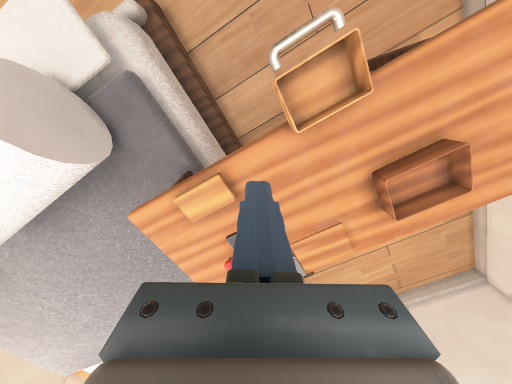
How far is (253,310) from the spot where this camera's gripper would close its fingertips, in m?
0.121

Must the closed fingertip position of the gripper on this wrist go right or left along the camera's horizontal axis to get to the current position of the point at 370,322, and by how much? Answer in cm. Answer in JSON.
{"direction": "right", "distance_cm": 2.9}

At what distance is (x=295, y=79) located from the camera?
1.047 ft

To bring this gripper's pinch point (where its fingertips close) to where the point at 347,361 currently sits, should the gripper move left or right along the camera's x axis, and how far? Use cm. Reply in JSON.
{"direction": "right", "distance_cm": 1.9}

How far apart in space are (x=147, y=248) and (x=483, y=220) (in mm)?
2185

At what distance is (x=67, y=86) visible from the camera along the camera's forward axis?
0.564 metres

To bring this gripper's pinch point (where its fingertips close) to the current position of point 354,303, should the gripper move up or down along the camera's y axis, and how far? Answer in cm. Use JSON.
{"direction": "down", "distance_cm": 3.5}

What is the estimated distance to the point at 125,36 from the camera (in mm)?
603

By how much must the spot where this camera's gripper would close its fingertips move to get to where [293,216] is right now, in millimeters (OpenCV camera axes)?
(88, 61, 277)

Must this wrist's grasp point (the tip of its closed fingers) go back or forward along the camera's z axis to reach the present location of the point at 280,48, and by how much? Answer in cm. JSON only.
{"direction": "forward", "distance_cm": 10.1}

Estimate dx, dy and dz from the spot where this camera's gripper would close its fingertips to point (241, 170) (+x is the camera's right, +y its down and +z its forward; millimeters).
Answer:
(-32, -43, 224)

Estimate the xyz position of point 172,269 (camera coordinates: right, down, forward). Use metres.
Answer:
(-0.416, 0.386, 0.930)

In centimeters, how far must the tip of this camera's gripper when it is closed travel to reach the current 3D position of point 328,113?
22.3

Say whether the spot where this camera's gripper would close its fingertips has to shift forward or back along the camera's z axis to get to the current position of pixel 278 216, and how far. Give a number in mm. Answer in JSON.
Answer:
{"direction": "back", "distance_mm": 55}

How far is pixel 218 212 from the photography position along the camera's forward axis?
437 millimetres

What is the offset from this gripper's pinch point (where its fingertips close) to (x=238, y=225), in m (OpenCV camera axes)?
(-0.011, 0.021, -0.064)

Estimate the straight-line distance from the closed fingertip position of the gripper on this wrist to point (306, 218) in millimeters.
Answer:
312

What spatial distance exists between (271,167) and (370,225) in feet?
0.961

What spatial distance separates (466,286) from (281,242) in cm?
250.4

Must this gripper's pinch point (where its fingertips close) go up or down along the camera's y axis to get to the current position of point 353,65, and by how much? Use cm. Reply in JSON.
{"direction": "up", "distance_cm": 20.2}
